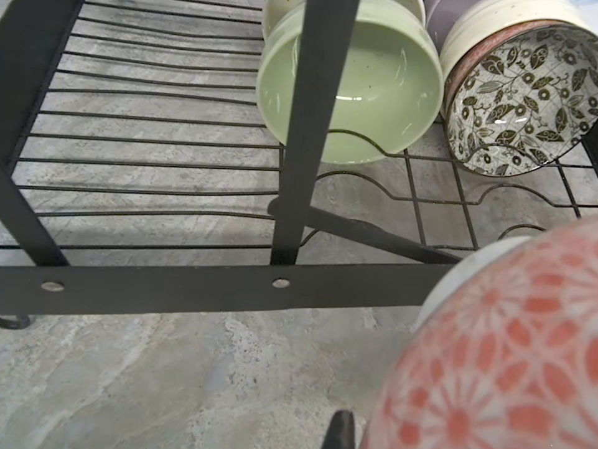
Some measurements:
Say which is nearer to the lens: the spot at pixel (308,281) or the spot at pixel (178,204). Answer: The spot at pixel (308,281)
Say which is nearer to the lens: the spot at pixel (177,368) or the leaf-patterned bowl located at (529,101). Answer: The spot at pixel (177,368)
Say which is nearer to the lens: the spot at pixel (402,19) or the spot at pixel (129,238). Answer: The spot at pixel (402,19)
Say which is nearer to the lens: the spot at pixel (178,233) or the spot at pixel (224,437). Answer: The spot at pixel (224,437)
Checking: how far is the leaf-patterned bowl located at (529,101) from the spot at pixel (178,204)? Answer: Approx. 10.7 inches
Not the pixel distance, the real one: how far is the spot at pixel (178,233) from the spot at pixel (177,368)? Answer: Approx. 3.0 inches
